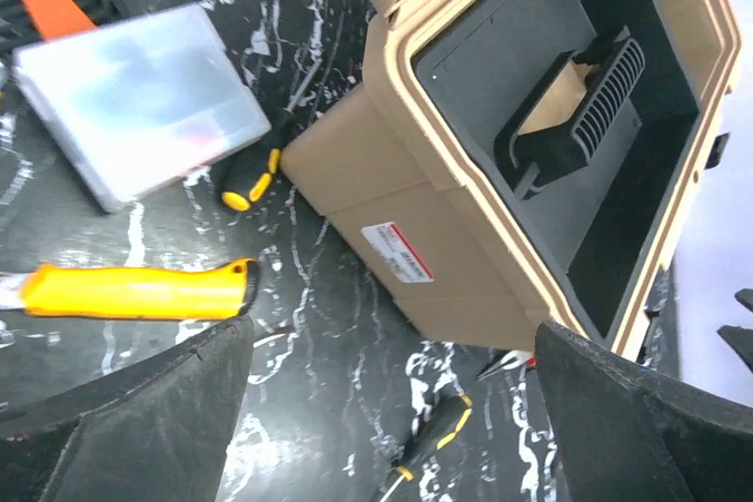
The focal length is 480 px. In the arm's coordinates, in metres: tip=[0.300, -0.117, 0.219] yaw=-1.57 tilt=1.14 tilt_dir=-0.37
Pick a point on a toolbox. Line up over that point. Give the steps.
Toolbox: at (442, 169)
Going straight down, the gripper lands at: (192, 331)
Offset right in the image: about 0.060 m
Offset up in the image: about 0.075 m
Image right, in the arm's axes = (cos(yaw), sin(yaw)) = (cos(-1.57), sin(-1.57)) = (0.001, -1.000)
Image up, in the arm's axes = (-sin(yaw), cos(yaw)) = (1.000, 0.001)
Move = offset right * image right + offset up * image up = 0.060 * (0.001, -1.000) + 0.075 * (1.000, 0.001) = (0.075, -0.060) m
Target = tip + move = (0.300, -0.117) + (0.075, -0.060) = (0.375, -0.177) m
Length of the move = sqrt(0.075^2 + (-0.060)^2) = 0.096 m
Lined up before moving (within 0.02 m)? 0.096 >= 0.02, so no
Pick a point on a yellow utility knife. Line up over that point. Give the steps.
Yellow utility knife: at (56, 292)
Going straight down, the gripper lands at: (192, 331)
Offset right in the image: about -0.076 m
Offset up in the image: about 0.019 m
Image right, in the arm's axes = (cos(yaw), sin(yaw)) = (cos(-1.57), sin(-1.57)) = (0.001, -1.000)
Image up, in the arm's axes = (-sin(yaw), cos(yaw)) = (1.000, 0.001)
Move = offset right * image right + offset up * image up = -0.076 * (0.001, -1.000) + 0.019 * (1.000, 0.001) = (0.019, 0.076) m
Target = tip + move = (0.300, -0.117) + (0.019, 0.076) = (0.319, -0.041) m
Length of the move = sqrt(0.019^2 + 0.076^2) = 0.078 m
Lined up before moving (within 0.02 m)? 0.078 >= 0.02, so no
